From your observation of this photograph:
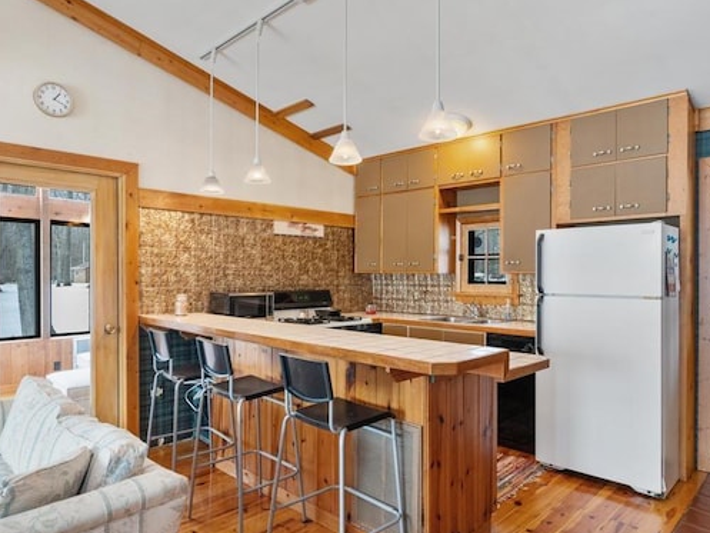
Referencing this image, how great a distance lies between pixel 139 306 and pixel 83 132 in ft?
4.27

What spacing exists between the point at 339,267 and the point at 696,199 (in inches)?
126

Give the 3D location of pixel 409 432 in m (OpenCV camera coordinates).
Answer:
(0.25, 0.77, 2.28)

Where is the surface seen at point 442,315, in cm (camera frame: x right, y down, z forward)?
(89, 49, 501)

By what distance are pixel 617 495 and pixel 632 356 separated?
86 cm

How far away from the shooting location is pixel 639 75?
3164 millimetres

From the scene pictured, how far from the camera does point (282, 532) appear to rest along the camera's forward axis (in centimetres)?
261

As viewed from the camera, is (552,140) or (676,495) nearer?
(676,495)

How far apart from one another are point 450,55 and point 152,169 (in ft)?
7.78

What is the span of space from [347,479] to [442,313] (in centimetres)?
272

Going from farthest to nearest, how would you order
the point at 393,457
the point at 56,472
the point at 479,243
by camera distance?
the point at 479,243
the point at 393,457
the point at 56,472

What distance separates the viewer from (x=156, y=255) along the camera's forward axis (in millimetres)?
3914

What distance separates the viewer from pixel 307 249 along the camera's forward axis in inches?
195

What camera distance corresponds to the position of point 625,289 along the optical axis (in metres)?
3.05

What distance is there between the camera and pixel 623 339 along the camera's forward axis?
307 cm

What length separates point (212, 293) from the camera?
164 inches

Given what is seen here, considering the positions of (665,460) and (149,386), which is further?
(149,386)

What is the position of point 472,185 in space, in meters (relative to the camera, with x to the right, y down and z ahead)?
(1.08, -0.75, 4.56)

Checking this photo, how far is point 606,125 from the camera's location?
140 inches

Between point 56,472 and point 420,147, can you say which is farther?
point 420,147

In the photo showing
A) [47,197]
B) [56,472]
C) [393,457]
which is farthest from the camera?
[47,197]

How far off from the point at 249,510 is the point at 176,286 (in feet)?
6.22

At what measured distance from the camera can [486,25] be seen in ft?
9.91
